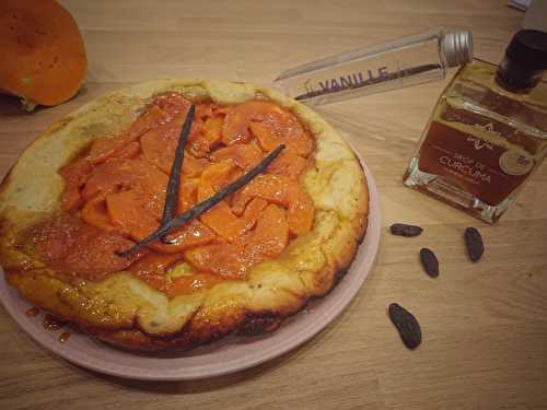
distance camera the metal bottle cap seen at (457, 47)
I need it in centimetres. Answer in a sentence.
Along the camera's viewing axis, the metal bottle cap seen at (457, 47) is 42.7 centimetres out.
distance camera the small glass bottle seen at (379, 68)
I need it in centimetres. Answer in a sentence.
Along the camera's viewing axis, the small glass bottle seen at (379, 68) is 49.9 centimetres out.
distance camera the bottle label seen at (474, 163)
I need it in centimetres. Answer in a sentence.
Along the camera's viewing axis, the bottle label seen at (474, 163) is 44.2 centimetres out.
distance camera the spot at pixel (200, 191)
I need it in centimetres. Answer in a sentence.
Along the camera's viewing axis, the spot at pixel (200, 191) is 42.2 centimetres out.
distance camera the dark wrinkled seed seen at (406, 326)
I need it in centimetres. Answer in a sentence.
Along the camera's viewing axis, the dark wrinkled seed seen at (406, 326) is 41.2 centimetres out.
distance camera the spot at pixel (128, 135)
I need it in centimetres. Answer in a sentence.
Along the camera's viewing axis, the spot at pixel (128, 135) is 46.0 centimetres out.
